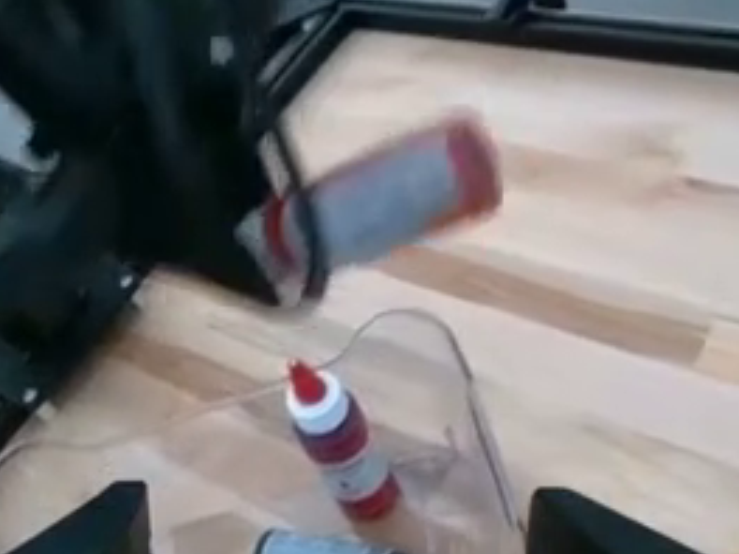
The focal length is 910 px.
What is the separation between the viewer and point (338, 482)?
45.9 cm

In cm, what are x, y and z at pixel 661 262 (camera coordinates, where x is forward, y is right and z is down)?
(55.7, 16.7, -0.7)

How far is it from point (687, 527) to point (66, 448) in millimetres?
380

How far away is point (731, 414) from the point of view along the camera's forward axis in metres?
0.481

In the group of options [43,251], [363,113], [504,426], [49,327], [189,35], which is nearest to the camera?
[43,251]

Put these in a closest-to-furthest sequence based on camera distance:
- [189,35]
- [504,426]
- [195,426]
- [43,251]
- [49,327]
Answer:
1. [43,251]
2. [189,35]
3. [504,426]
4. [195,426]
5. [49,327]

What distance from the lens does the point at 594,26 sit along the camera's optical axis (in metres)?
0.697

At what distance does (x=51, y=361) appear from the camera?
0.624m

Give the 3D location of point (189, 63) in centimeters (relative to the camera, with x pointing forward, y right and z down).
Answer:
(29.4, -5.8, -6.8)

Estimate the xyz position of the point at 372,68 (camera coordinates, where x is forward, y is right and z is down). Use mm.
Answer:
(764, -1, -166)

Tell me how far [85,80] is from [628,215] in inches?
15.38

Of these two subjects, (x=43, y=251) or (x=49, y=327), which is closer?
(x=43, y=251)

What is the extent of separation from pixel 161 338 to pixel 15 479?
0.138 metres

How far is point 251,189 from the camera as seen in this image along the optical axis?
328 millimetres

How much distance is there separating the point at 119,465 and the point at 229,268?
293mm

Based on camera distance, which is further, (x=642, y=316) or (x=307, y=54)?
(x=307, y=54)

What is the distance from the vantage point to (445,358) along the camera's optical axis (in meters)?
0.554

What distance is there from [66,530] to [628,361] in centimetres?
46.5

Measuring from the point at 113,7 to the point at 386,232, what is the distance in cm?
11.1

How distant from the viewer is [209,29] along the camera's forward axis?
0.954 feet

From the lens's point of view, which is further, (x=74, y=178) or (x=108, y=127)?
(x=108, y=127)

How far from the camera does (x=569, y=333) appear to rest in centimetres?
54.1

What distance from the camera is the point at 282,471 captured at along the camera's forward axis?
0.530 meters
